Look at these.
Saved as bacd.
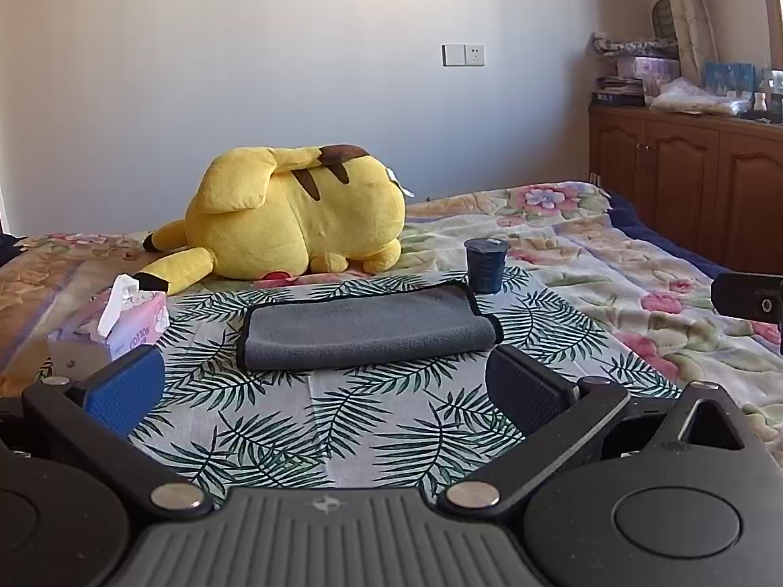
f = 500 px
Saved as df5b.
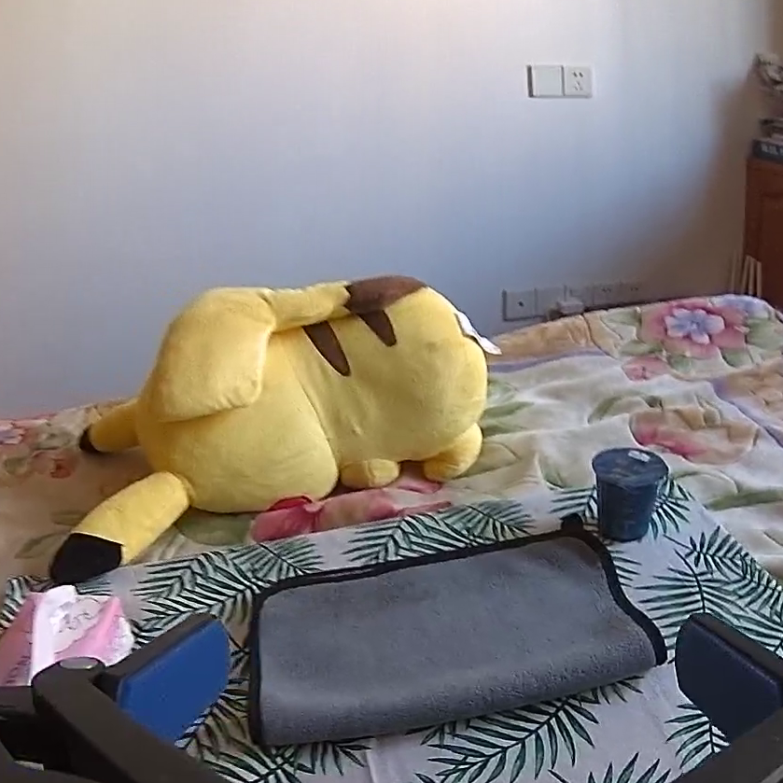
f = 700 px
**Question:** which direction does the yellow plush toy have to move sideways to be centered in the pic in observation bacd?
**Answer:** right

